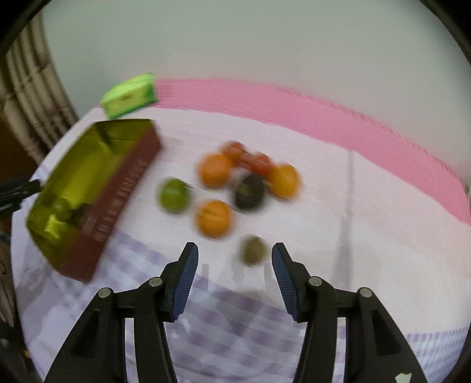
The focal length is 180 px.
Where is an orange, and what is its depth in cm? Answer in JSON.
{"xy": [215, 214], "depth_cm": 16.6}
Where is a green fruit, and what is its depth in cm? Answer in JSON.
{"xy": [175, 198], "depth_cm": 18.0}
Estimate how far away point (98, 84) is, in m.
0.496
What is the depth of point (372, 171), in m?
0.220
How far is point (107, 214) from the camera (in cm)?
17.0
